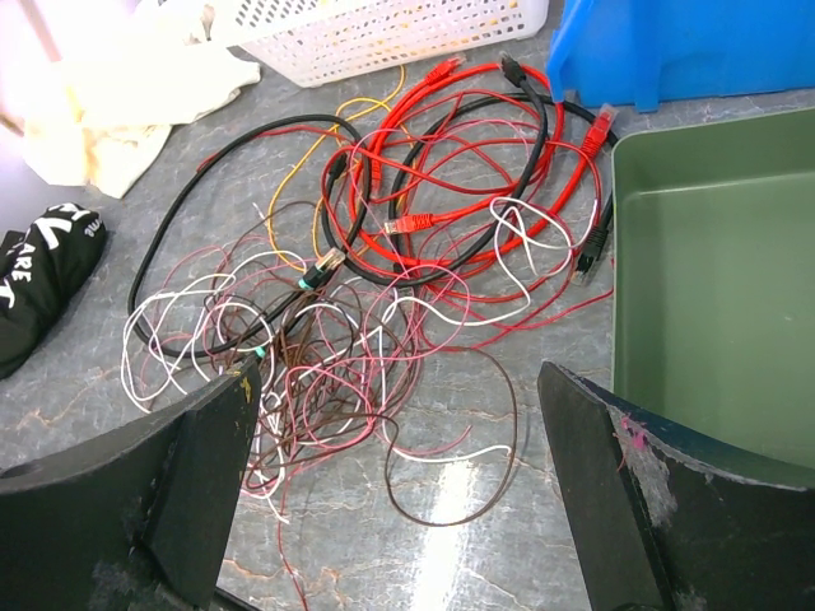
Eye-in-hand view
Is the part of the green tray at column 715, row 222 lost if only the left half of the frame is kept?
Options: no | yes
yes
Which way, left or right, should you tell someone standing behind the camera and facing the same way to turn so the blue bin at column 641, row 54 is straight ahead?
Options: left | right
right
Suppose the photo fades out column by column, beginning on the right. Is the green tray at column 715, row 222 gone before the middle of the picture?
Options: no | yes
yes
